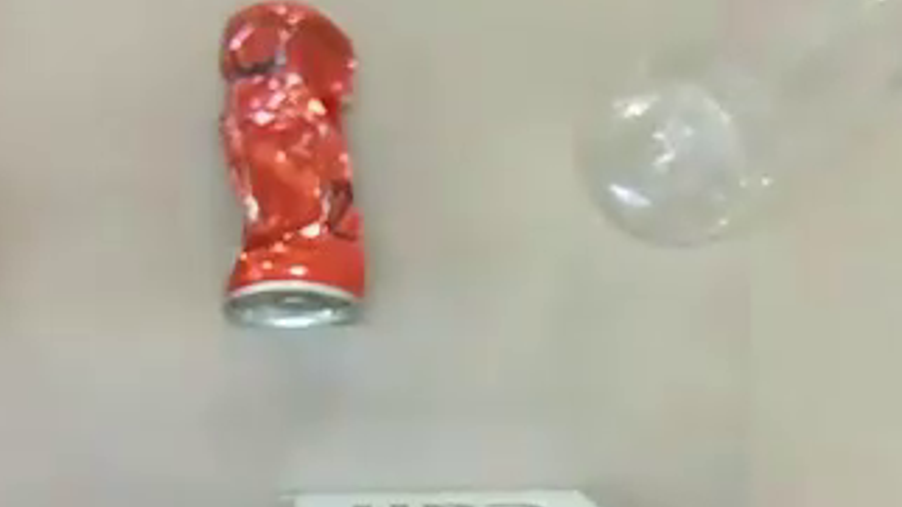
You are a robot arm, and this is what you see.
1. Figure out the length of the crushed red can.
Looks like 12.6cm.
2. the crushed red can, width
4.5cm or so.
3. Quick one: depth of the crushed red can?
It's 37.2cm away.
